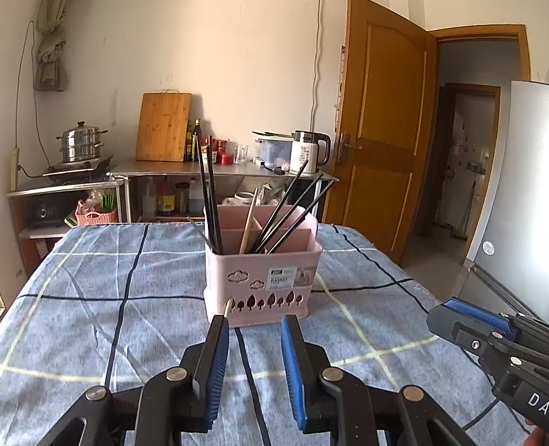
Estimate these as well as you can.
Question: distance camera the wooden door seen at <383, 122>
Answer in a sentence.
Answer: Measured from the camera, the wooden door seen at <383, 122> is 154.1 cm away.

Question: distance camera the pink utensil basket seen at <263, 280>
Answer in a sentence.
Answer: Measured from the camera, the pink utensil basket seen at <263, 280> is 33.6 cm away.

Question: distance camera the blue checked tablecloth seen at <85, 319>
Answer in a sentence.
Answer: Measured from the camera, the blue checked tablecloth seen at <85, 319> is 29.2 cm away.

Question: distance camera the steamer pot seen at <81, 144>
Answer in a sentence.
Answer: Measured from the camera, the steamer pot seen at <81, 144> is 112.5 cm away.

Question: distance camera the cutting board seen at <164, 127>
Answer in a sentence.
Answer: Measured from the camera, the cutting board seen at <164, 127> is 148.2 cm away.

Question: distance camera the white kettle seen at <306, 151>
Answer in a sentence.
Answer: Measured from the camera, the white kettle seen at <306, 151> is 137.9 cm away.

